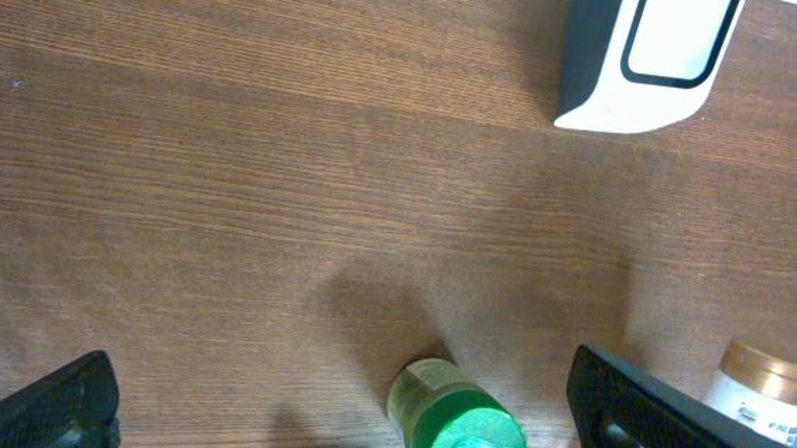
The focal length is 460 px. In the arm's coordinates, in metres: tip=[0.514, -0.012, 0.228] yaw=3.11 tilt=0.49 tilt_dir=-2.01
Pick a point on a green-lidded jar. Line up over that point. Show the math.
Green-lidded jar: pixel (459, 430)
Spot straight below the gripper: (277, 254)
Gap right in the picture ~ 0.103 m
Gap up in the picture ~ -0.098 m
Picture right, in the arm's axes = (cos(yaw), sin(yaw)) = (cos(3.11), sin(3.11)) = (-1.000, 0.032)
Picture up, in the arm's axes = (-sin(yaw), cos(yaw)) = (-0.032, -1.000)
Move = gap right * picture right + gap up * picture up = 0.103 * (-1.000, 0.032) + (-0.098) * (-0.032, -1.000) = (-0.100, 0.101) m
Goal = tip + move = (0.514, -0.012) + (-0.100, 0.101) = (0.414, 0.089) m
Length of the move = sqrt((-0.100)**2 + 0.101**2) = 0.142 m
Lined up already (within 0.02 m)? 0.142 >= 0.02, so no
